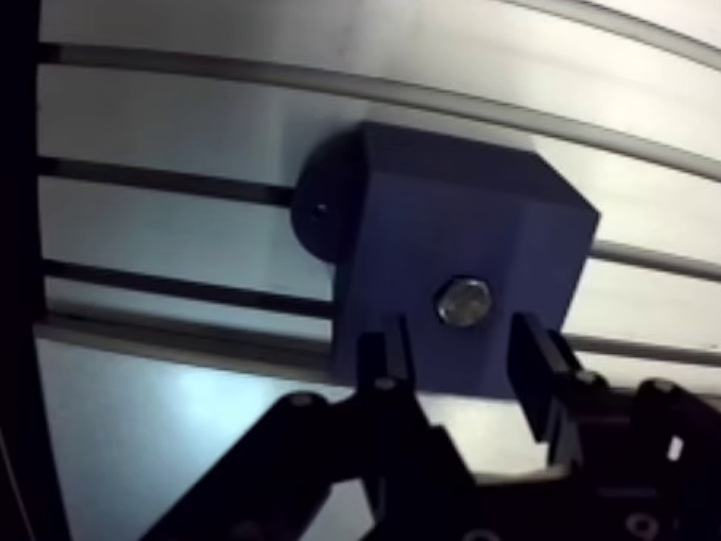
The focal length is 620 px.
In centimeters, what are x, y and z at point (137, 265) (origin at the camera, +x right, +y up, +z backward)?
(-9.9, 0.2, -26.1)

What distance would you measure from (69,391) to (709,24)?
343 millimetres

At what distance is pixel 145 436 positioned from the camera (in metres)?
0.289

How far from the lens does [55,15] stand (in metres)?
0.209

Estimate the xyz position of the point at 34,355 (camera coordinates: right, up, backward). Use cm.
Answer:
(-16.5, -4.2, -27.6)

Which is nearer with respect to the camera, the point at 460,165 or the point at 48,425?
the point at 460,165

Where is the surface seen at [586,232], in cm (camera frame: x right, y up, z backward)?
(7.1, 1.2, -18.5)

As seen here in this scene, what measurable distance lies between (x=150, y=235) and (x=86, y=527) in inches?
7.72

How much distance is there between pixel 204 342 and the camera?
27.9 centimetres

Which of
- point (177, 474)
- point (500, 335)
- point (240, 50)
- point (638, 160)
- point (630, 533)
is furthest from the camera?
point (177, 474)

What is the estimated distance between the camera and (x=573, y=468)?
10.9cm

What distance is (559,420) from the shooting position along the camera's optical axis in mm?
131

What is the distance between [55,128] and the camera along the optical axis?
231 millimetres

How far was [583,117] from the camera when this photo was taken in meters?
0.237

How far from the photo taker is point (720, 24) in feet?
0.714

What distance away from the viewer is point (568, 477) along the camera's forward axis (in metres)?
0.106

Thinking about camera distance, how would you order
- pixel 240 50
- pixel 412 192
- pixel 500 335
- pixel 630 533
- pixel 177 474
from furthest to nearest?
pixel 177 474
pixel 240 50
pixel 500 335
pixel 412 192
pixel 630 533

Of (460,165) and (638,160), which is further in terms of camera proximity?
(638,160)

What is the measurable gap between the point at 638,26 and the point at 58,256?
277mm

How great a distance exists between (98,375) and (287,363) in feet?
0.304

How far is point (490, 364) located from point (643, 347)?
0.143 metres

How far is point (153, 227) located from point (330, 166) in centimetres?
8.2
